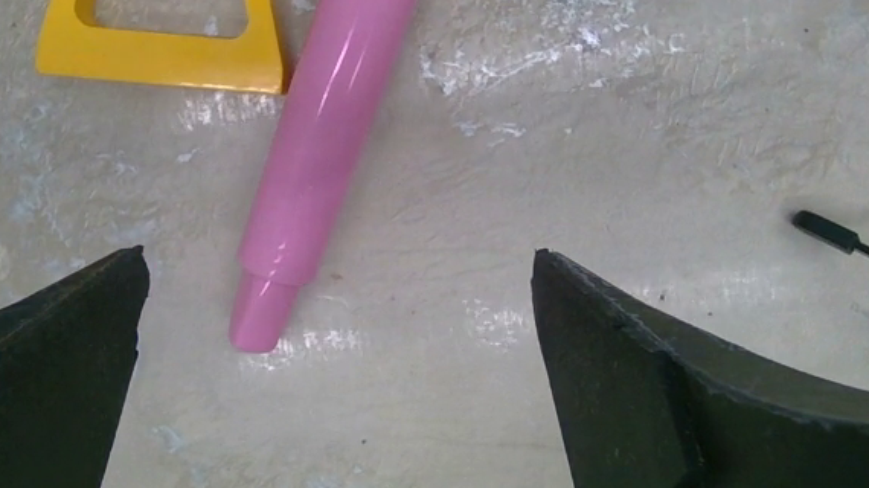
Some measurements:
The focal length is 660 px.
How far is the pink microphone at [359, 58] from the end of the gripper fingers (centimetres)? 9.9 centimetres
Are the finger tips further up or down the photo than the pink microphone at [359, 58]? down
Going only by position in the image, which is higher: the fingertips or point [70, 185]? point [70, 185]
